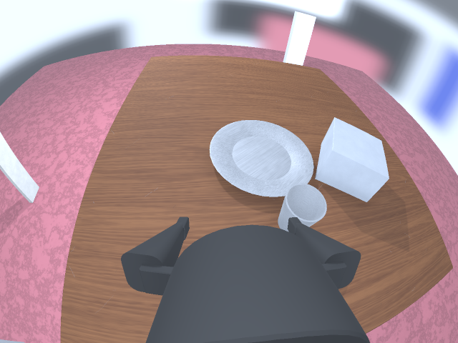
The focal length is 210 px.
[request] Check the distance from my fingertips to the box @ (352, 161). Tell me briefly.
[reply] 13.1 inches in a straight line.
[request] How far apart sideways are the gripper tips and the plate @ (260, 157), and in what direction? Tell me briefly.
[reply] About 2.7 inches right.
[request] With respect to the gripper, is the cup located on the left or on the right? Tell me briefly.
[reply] The answer is right.
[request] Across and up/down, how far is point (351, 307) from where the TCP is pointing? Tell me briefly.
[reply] 8.4 inches right and 8.6 inches down.
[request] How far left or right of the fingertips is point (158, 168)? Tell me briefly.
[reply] Just about 6.3 inches left.
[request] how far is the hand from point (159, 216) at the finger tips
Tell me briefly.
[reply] Around 9.4 inches to point (159, 216).
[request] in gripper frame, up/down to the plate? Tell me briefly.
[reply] Should be 0.5 inches up.
